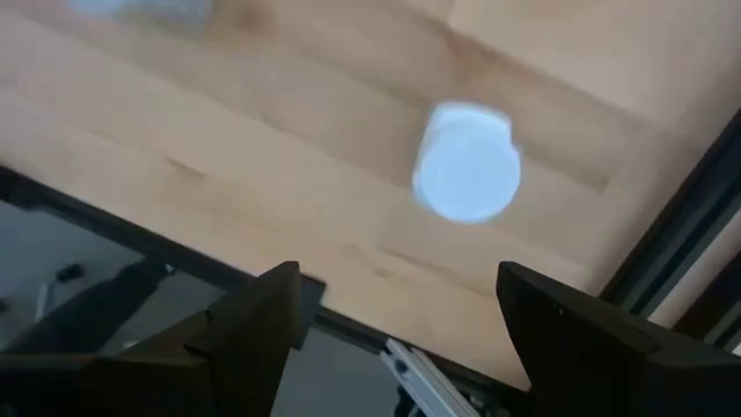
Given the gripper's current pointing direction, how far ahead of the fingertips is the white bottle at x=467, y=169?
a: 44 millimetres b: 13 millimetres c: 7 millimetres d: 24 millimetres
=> a
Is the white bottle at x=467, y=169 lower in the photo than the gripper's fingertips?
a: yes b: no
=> b
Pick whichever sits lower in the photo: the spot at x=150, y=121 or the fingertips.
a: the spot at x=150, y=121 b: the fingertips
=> b
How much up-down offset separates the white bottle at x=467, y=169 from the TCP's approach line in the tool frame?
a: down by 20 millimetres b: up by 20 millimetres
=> b
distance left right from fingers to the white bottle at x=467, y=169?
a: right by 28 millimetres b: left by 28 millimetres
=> a
